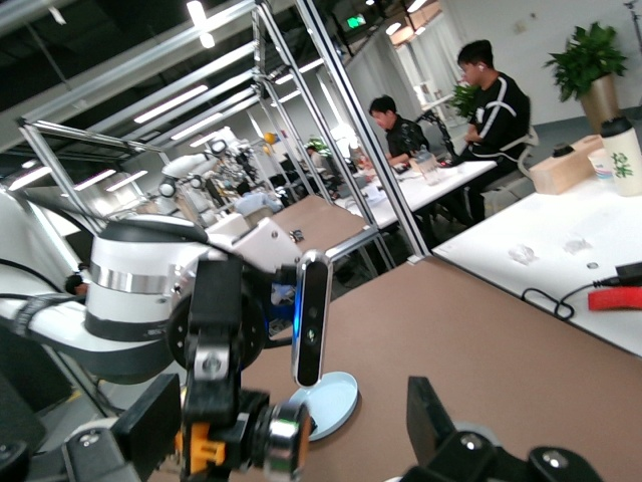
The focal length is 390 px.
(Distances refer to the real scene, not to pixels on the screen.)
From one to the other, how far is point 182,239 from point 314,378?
0.174 meters

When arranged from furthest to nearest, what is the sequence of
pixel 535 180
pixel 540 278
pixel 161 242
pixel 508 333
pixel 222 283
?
pixel 535 180
pixel 540 278
pixel 508 333
pixel 161 242
pixel 222 283

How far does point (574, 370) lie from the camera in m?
0.616

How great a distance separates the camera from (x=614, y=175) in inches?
40.66

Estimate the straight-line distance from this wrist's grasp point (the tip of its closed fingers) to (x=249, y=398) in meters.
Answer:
0.161

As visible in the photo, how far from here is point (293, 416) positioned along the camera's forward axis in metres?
0.290

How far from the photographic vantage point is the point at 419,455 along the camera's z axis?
0.129m

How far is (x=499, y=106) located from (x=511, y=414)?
2.502m

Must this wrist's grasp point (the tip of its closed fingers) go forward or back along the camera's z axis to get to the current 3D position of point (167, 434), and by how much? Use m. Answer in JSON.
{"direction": "back", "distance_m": 0.026}

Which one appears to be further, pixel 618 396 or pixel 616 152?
pixel 616 152

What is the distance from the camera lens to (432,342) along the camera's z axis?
33.80 inches

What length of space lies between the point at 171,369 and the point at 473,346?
60.5cm

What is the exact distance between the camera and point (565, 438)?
524mm

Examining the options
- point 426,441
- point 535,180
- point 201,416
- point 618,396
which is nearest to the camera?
point 426,441

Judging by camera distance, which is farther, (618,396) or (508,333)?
(508,333)

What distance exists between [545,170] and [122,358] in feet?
4.241

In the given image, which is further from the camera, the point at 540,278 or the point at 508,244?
the point at 508,244

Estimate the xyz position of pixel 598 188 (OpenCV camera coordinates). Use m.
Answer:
(0.820, -0.162, 1.147)

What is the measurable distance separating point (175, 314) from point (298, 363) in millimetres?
111

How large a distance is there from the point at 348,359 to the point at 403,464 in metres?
0.363

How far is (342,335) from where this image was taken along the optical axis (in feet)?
3.580

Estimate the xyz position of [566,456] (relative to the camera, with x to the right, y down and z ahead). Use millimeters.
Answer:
(60, 52, 94)

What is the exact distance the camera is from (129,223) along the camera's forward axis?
35.6cm

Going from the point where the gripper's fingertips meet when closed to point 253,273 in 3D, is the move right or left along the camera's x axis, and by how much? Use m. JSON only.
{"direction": "left", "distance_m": 0.054}

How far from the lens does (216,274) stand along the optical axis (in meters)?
0.323

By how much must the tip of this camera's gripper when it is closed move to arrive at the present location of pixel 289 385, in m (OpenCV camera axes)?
(-0.076, 0.303, 0.823)

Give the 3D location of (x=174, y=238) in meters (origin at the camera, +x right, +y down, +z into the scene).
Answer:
(-0.138, -0.004, 0.357)
